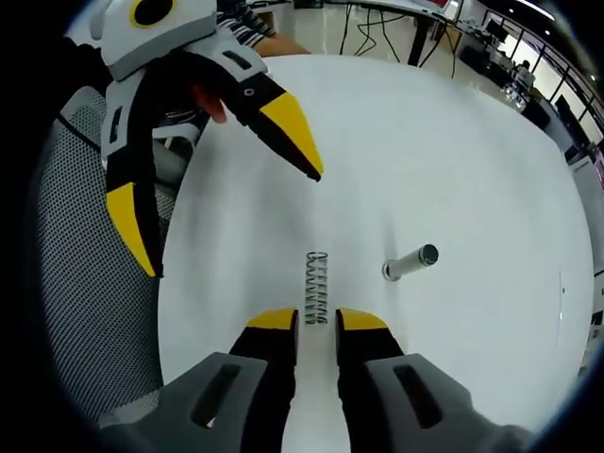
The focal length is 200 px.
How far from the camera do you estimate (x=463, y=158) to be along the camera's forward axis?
0.19 meters

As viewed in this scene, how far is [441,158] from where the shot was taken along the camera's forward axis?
18.6cm

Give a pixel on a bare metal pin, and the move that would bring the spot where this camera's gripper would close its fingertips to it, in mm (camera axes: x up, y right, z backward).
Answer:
(411, 263), offset (39, 54, 22)

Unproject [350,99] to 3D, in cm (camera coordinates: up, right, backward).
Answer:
(16.5, 5.4, -22.5)

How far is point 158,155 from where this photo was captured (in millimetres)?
159

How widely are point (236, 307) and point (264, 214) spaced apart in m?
0.08

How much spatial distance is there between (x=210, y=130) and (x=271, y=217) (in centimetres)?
15.6

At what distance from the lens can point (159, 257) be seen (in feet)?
0.27

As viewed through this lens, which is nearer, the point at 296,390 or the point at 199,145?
the point at 296,390

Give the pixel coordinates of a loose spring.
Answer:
[316,281]

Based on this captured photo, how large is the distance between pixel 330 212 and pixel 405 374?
5.15 inches

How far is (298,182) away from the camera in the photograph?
0.17m

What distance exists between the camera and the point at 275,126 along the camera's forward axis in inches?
3.48

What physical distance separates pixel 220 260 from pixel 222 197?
0.06 metres

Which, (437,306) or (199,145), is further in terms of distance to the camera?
(199,145)

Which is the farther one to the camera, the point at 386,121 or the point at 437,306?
the point at 386,121

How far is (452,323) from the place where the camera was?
4.76 inches

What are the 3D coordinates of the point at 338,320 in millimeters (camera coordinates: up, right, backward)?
(-53, 16, -101)

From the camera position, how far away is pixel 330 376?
11.3cm
